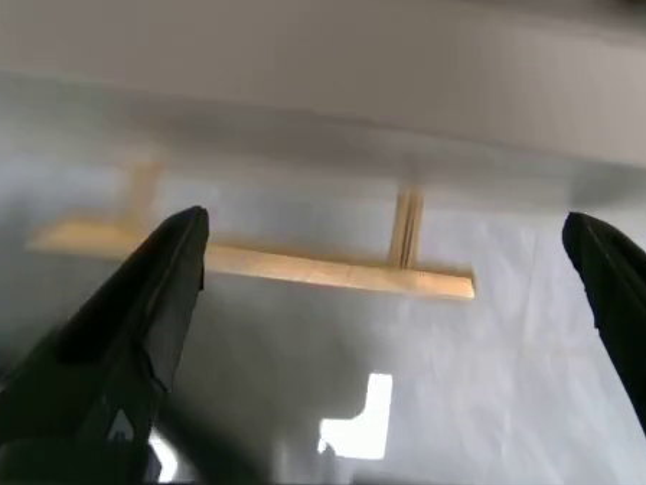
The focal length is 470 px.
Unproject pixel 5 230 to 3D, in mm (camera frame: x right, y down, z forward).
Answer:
(-391, -15, 606)

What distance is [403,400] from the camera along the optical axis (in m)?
0.630

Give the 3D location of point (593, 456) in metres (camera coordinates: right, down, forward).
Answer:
(0.366, 0.291, 0.617)

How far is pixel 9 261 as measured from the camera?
24.06 inches

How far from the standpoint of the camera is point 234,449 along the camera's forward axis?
637mm

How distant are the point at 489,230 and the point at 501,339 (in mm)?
150

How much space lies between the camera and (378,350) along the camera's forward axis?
2.058ft

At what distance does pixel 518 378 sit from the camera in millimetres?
618

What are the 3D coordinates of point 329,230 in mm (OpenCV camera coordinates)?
(9, -16, 606)

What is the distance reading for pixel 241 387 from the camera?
2.096 ft

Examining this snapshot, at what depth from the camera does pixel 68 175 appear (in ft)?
1.958

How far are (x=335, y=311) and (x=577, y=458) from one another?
0.385 meters

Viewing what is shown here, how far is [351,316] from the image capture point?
0.625 meters

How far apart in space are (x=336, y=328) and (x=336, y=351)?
3.2cm

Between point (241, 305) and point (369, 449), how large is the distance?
0.257 metres

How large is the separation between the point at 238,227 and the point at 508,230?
0.344 meters

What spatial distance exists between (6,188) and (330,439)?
0.516 metres

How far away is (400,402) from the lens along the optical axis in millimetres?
630
